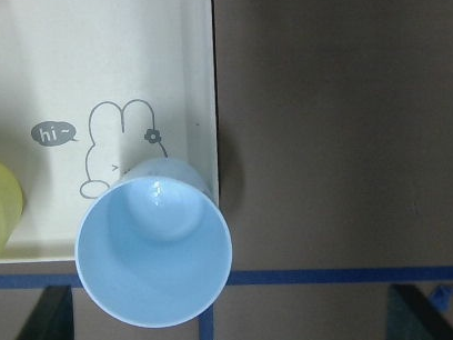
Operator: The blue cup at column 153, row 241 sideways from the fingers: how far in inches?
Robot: Left 1.5 in.
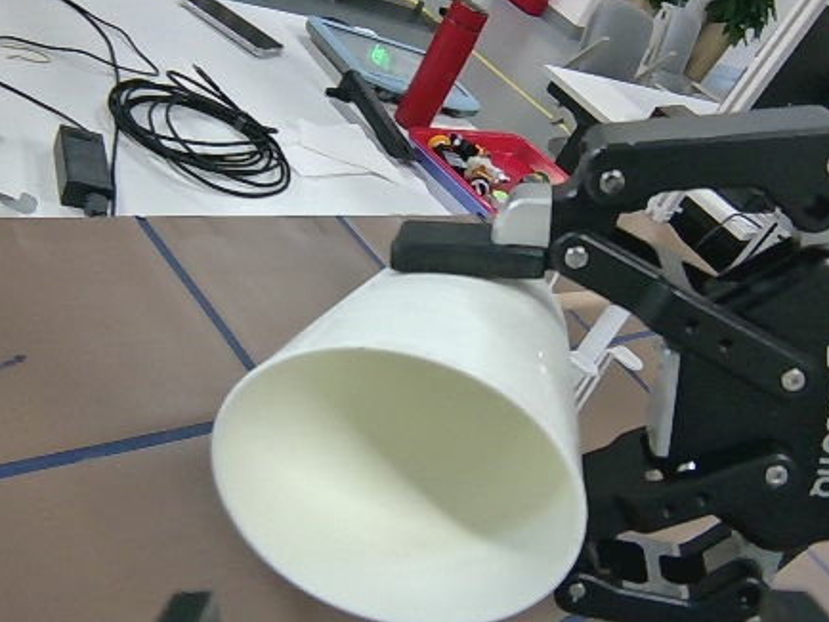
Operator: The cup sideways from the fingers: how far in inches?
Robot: Left 0.8 in.
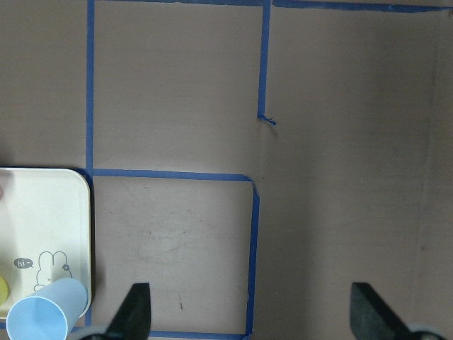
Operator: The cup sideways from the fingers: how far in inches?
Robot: Left 10.6 in.
